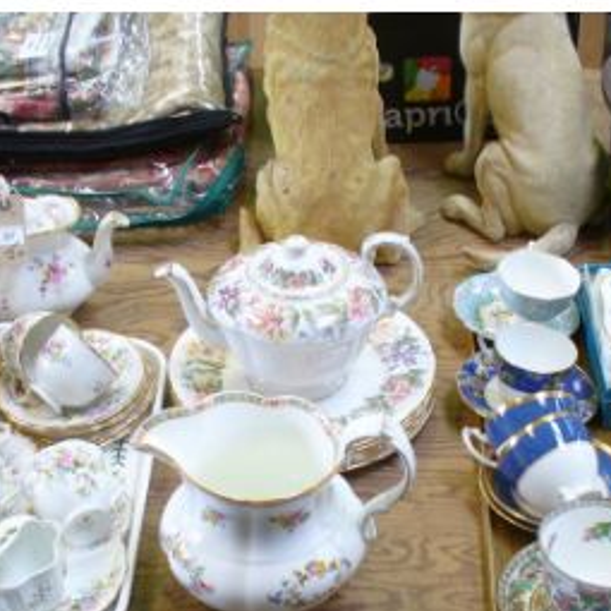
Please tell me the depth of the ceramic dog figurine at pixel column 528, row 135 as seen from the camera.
Approximately 207 cm.
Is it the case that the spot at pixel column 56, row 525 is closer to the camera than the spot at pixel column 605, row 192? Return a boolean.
True
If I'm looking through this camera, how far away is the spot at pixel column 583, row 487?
Approximately 172 cm.
